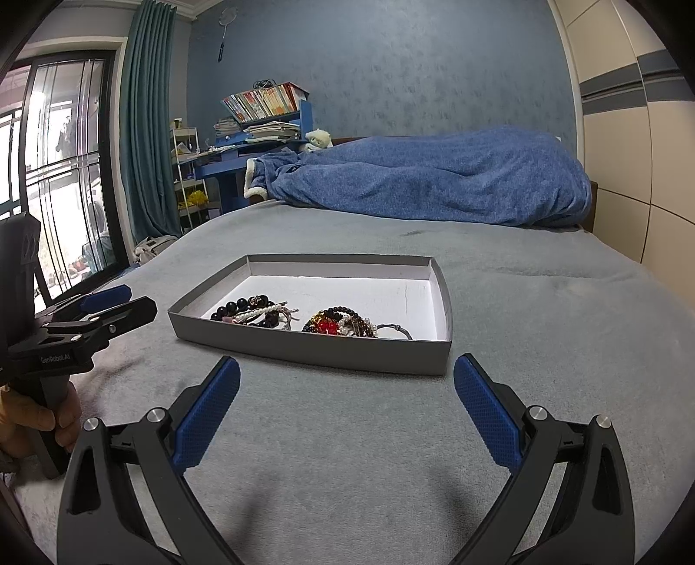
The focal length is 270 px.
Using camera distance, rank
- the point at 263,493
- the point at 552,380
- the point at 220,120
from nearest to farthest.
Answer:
1. the point at 263,493
2. the point at 552,380
3. the point at 220,120

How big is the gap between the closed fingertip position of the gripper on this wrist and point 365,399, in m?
0.08

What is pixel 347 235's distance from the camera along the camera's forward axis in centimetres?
62.9

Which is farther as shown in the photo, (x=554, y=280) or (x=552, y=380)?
(x=554, y=280)

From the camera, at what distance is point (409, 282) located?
0.36m

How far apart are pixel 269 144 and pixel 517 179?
1200 millimetres

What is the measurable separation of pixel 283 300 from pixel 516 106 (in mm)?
1854

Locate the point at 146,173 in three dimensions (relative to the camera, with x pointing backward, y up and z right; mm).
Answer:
(-1477, 851, -1493)

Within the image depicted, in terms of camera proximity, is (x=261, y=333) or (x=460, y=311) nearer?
(x=261, y=333)

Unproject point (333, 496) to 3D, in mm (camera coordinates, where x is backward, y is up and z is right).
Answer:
(-119, -120, -6)

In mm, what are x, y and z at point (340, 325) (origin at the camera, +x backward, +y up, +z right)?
(-273, -41, -4)

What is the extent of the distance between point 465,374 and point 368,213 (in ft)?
2.94

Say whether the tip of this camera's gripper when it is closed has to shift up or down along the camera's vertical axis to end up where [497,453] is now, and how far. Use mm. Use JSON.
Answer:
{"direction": "down", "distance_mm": 17}

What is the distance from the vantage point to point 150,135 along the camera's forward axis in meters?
1.41

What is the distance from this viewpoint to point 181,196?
188.8cm

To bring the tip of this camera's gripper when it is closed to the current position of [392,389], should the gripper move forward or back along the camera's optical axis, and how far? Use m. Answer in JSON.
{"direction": "forward", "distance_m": 0.068}

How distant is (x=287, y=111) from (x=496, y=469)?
6.250 feet

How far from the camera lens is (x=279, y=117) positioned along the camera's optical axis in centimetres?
149.1

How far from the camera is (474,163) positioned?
2.766 ft

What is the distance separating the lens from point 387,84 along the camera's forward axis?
1371 millimetres

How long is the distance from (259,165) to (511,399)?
1.17m

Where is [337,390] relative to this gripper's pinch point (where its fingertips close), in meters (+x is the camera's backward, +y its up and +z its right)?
(-0.070, -0.046, -0.007)

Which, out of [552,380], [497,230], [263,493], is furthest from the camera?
[497,230]

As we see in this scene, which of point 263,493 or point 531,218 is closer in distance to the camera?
point 263,493

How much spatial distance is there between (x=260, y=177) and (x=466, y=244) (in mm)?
869

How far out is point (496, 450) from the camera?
6.4cm

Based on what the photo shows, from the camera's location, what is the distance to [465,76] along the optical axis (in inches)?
46.65
